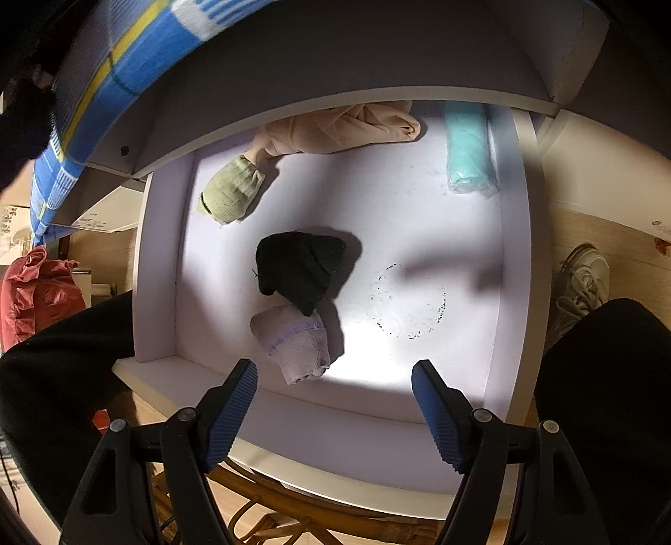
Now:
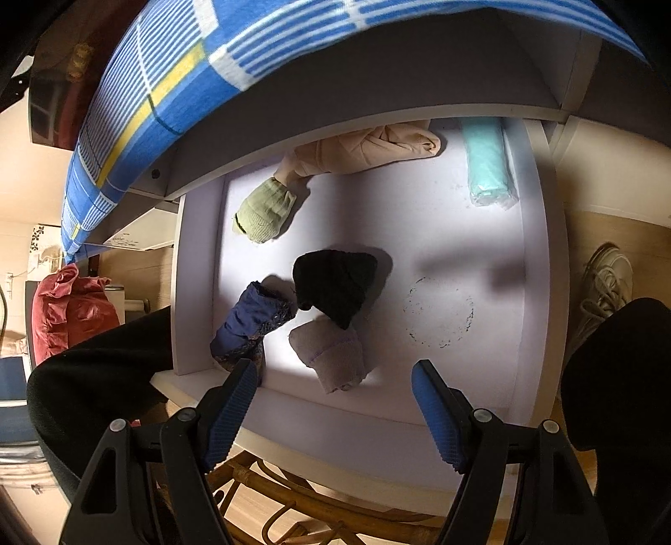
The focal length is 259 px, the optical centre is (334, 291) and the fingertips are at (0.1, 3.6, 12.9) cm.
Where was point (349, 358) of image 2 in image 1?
[313, 346]
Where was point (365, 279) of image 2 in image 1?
[332, 264]
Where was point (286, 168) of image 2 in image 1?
[256, 146]
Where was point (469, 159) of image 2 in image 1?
[449, 146]
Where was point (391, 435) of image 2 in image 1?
[357, 429]
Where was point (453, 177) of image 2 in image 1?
[431, 163]
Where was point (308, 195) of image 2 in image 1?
[277, 175]
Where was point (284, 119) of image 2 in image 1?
[258, 93]
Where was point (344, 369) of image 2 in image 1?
[308, 358]
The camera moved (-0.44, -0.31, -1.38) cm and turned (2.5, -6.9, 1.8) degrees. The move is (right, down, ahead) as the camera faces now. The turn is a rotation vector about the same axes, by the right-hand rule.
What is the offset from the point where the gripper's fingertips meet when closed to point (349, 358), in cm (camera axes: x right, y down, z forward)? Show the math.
Match in image 1: (313, 346)
Lens distortion: small
Without the rotation = (313, 346) rotated by (-2.5, 6.9, -1.8) degrees = (346, 358)
Shift in x = 346 - 349 = -3 px, too small to triangulate
Depth ~ 24.4 cm
Right of the camera = (x - centre x) * depth / focal length = (349 - 334) * 24.4 / 259 = 1.4 cm
Down from the camera = (y - centre y) * depth / focal length = (358 - 291) * 24.4 / 259 = 6.3 cm
From the fingertips = (right, down, depth) - fingertips = (1.4, 6.3, 24.4) - (0.1, 3.6, 12.9) = (1.3, 2.7, 11.5) cm
Between the fingers? no
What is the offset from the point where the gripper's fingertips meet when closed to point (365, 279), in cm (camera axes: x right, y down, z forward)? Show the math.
Match in image 1: (332, 264)
Lens distortion: small
Without the rotation = (332, 264) rotated by (-2.5, 6.9, -1.8) degrees = (363, 275)
Shift in y = 275 - 279 = -4 px, too small to triangulate
Depth ~ 23.9 cm
Right of the camera = (x - centre x) * depth / focal length = (365 - 334) * 23.9 / 259 = 2.9 cm
Down from the camera = (y - centre y) * depth / focal length = (279 - 291) * 23.9 / 259 = -1.1 cm
From the fingertips = (right, down, depth) - fingertips = (2.9, -1.1, 23.9) - (0.1, 3.6, 12.9) = (2.8, -4.7, 11.0) cm
Between the fingers? no
